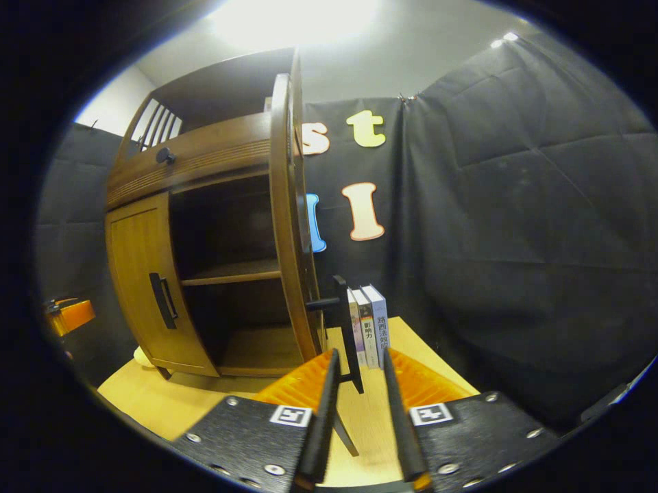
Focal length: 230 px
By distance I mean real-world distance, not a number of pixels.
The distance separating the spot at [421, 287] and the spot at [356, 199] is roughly 57.9 cm.
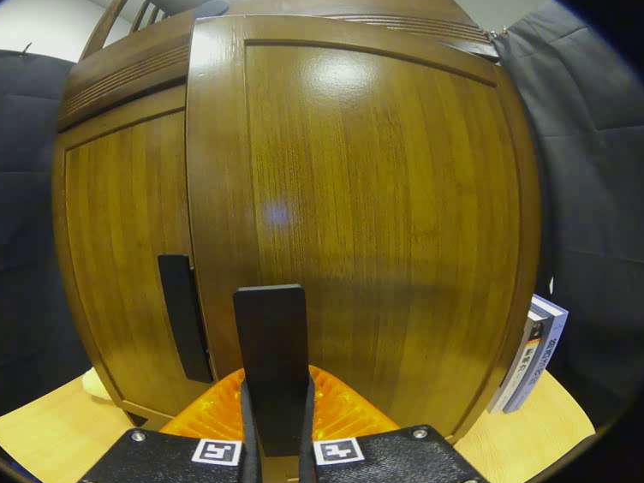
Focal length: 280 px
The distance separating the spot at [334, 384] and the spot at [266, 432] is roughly 4.2 cm.
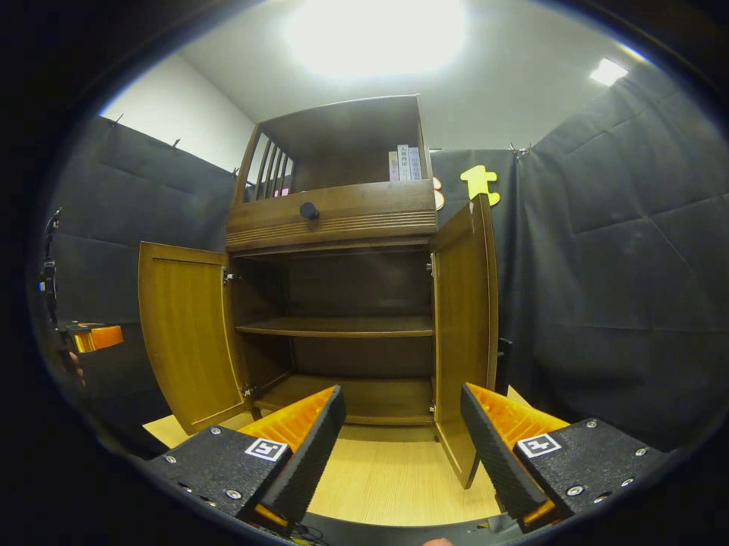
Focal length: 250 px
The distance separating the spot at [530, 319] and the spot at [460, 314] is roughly 82.8 cm.
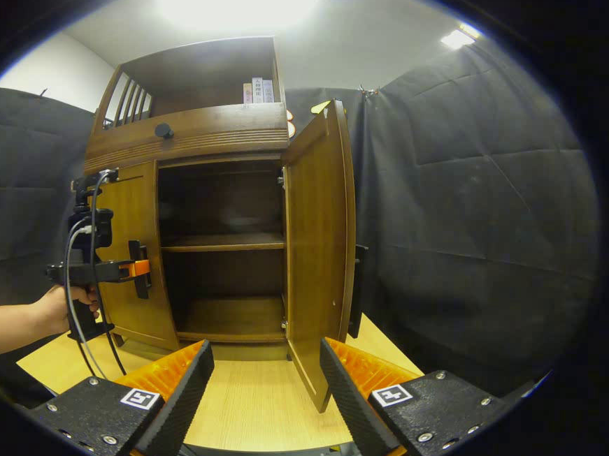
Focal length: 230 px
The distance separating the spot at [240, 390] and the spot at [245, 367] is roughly 9.7 cm.
